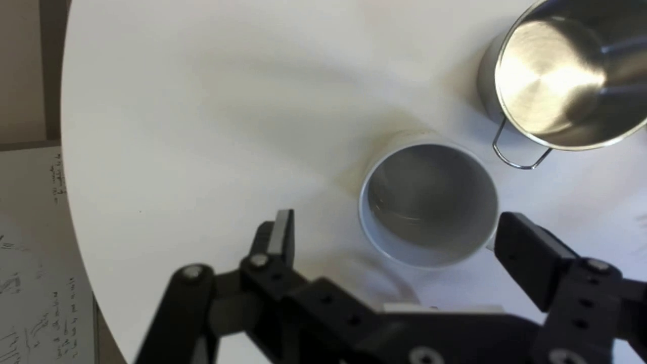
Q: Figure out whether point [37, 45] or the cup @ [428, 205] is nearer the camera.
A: cup @ [428, 205]
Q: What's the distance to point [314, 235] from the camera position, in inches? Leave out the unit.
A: 13.6
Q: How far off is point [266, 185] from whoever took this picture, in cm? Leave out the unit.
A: 34.5
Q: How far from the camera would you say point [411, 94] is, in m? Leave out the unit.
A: 0.309
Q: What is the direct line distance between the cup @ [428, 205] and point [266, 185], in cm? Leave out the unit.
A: 14.7
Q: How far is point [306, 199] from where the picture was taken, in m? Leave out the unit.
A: 0.340
